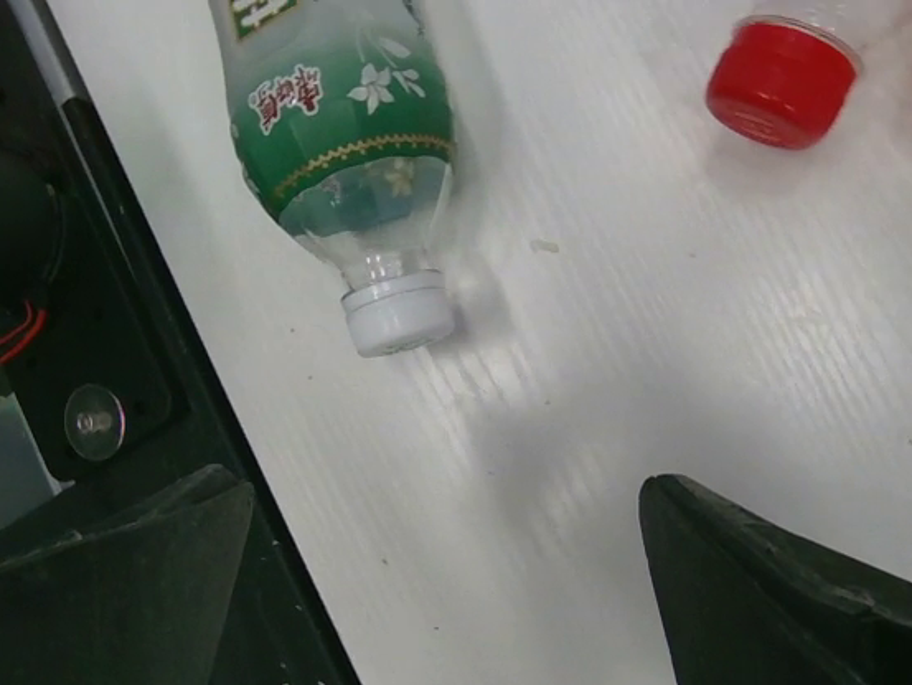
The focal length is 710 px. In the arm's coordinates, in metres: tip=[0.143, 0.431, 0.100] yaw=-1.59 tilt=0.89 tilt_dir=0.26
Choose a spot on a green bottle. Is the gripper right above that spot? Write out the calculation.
Green bottle: at (333, 78)
Going straight down, the gripper lands at: (529, 441)
Offset right in the image ≈ -0.038 m
Offset up in the image ≈ 0.097 m
Image right, in the arm's axes = (cos(yaw), sin(yaw)) = (cos(-1.59), sin(-1.59)) = (-0.019, -1.000)
Image up, in the arm's axes = (-sin(yaw), cos(yaw)) = (1.000, -0.019)
Move = offset right × image right + offset up × image up = -0.038 × (-0.019, -1.000) + 0.097 × (1.000, -0.019) = (0.098, 0.036) m
New position = tip + move = (0.143, 0.431) + (0.098, 0.036) = (0.241, 0.467) m
Length of the move = √(0.098² + 0.036²) = 0.104 m
Lined up (within 0.02 m)? 0.104 ≥ 0.02, so no
